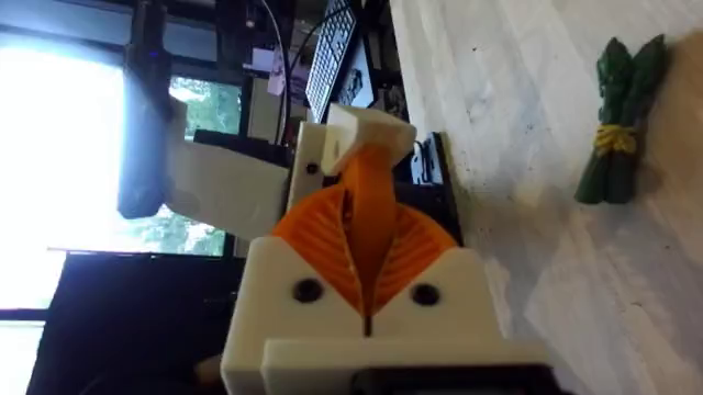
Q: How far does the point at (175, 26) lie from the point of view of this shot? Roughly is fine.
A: approximately 288 cm
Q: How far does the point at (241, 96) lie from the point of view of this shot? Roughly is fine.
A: approximately 326 cm
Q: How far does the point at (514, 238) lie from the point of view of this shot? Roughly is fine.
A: approximately 34 cm
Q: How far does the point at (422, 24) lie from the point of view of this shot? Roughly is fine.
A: approximately 60 cm
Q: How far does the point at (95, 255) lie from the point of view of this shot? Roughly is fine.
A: approximately 173 cm
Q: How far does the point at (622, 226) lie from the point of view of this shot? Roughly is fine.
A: approximately 25 cm
